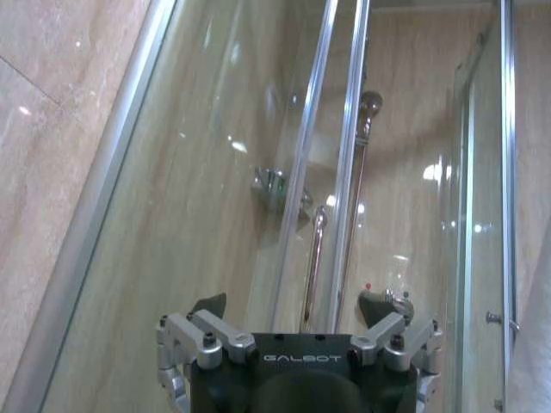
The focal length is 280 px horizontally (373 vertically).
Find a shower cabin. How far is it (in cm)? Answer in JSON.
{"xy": [303, 163], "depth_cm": 42.0}
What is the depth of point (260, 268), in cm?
115.8
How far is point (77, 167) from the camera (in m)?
0.47
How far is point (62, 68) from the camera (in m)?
0.45
